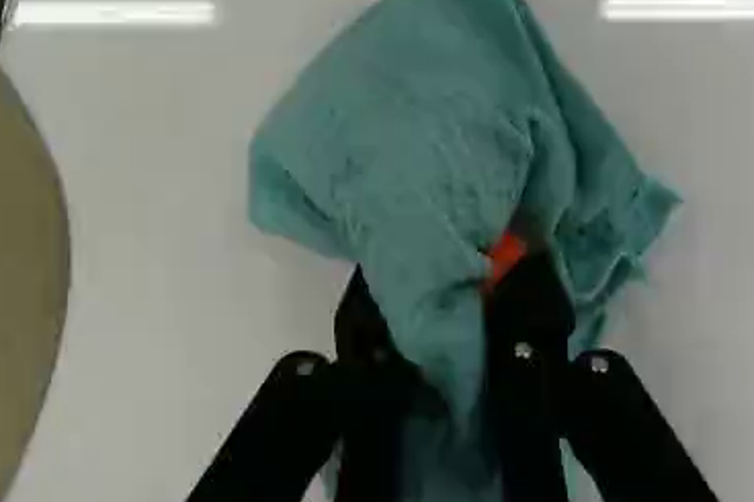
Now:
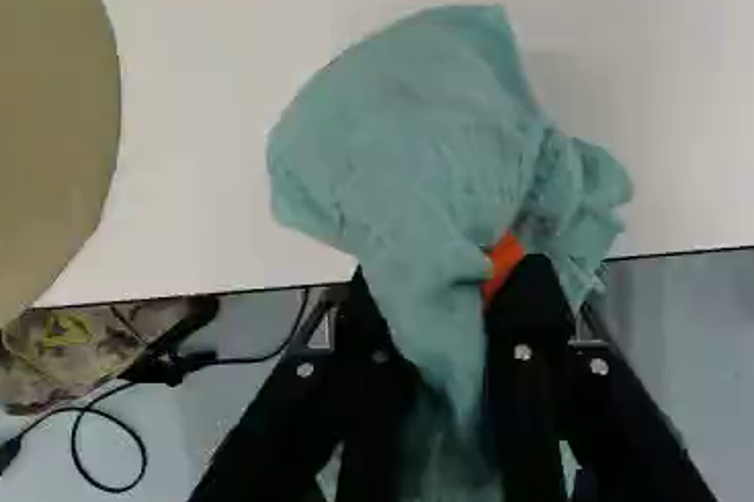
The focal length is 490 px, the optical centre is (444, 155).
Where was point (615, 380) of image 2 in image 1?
on the gripper
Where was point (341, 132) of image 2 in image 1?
moved
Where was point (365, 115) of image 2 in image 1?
moved
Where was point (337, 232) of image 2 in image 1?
moved
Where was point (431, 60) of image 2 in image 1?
moved
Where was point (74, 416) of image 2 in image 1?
out of view
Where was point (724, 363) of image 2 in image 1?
out of view
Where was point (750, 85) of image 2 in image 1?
out of view
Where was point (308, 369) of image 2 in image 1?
on the gripper
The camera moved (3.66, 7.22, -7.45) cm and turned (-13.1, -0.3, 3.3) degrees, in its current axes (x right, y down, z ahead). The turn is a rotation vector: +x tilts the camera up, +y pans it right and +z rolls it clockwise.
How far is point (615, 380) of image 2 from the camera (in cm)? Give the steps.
Match in image 1: it moves with the camera, so can't triangulate
Depth by eye ~ 11.7 cm
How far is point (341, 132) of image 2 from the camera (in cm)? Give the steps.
Match in image 1: it moved, so can't triangulate
Depth by eye ~ 12.1 cm
